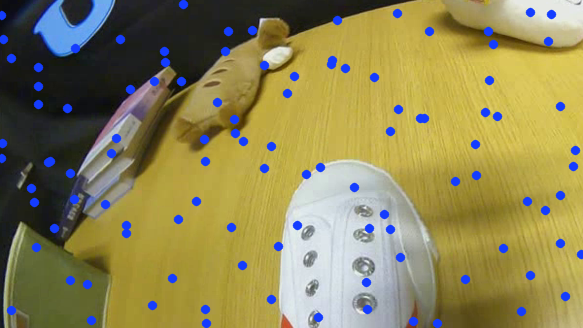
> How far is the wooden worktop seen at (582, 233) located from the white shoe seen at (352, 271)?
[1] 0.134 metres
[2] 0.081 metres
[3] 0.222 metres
1
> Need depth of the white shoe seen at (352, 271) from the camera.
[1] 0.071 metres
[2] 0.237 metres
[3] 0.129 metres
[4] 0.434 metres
3
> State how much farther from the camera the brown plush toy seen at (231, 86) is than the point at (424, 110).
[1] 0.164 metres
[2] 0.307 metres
1
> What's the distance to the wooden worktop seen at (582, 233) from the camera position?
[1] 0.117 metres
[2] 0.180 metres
1
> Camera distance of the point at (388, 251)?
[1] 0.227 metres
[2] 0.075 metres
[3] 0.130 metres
3
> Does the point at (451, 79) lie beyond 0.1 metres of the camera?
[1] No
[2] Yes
2
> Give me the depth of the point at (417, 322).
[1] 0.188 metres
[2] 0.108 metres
2
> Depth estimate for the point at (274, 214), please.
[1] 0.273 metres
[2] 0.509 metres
1
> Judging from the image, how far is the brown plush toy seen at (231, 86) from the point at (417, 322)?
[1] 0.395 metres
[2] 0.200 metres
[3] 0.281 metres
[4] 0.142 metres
1
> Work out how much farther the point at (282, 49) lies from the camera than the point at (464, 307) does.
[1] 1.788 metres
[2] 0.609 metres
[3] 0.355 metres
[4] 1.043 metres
3
